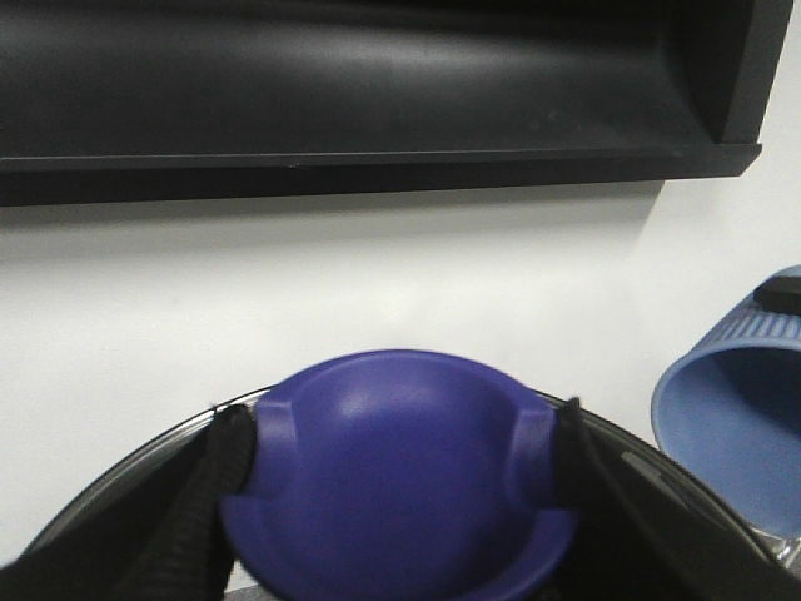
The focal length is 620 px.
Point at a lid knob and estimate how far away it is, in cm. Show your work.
Pixel: (397, 476)
Opposite edges: (250, 475), (552, 475)
Apparent size = 552 − 250 = 302 px
Physical size ≈ 5.1 cm
Distance from the camera = focal length × physical size ÷ apparent size = 620 × 5.1 ÷ 302 = 10.5 cm
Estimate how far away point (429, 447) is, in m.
0.118
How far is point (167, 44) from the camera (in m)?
0.303
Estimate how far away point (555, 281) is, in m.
0.480
